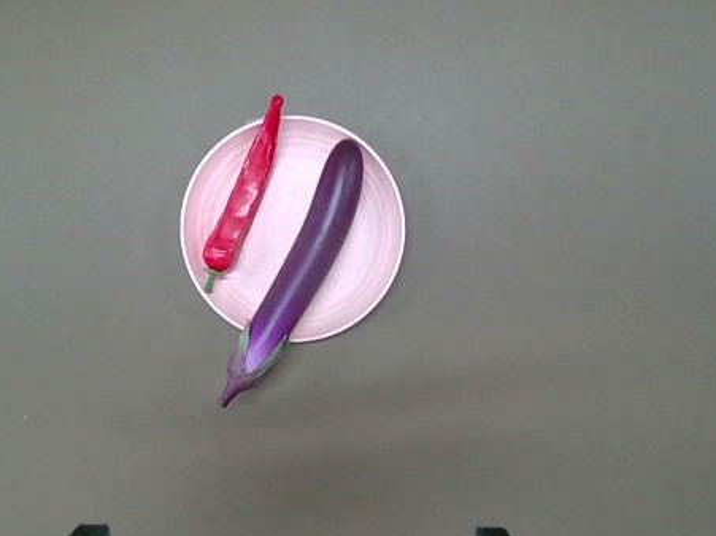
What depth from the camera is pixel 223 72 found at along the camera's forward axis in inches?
21.97

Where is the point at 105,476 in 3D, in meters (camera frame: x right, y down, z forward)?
(-0.243, 0.201, 0.569)

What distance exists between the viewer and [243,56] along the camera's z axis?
1.830 ft

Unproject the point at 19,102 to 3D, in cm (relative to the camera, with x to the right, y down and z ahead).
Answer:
(-30.7, -15.1, 55.4)

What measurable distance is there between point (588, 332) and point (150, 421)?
0.419 m

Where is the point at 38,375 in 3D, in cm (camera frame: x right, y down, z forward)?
(-30.3, 10.1, 56.4)

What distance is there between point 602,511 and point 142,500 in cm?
44.1

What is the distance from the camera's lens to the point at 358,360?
1.872 feet

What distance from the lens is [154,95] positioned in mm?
557

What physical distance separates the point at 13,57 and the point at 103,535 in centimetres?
54.2

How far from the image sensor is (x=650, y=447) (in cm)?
57.8

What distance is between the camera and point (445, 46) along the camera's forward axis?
56.1 cm

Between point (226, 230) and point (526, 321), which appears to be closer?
point (226, 230)

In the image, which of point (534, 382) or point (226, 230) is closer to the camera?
point (226, 230)

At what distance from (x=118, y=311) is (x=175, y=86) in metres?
0.212

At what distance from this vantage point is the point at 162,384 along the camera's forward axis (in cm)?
56.7

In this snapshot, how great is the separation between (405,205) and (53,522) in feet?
1.495

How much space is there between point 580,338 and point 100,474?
472mm

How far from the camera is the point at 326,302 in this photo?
0.562m

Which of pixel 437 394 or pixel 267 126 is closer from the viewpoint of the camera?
pixel 267 126

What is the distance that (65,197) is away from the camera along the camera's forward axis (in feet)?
1.832
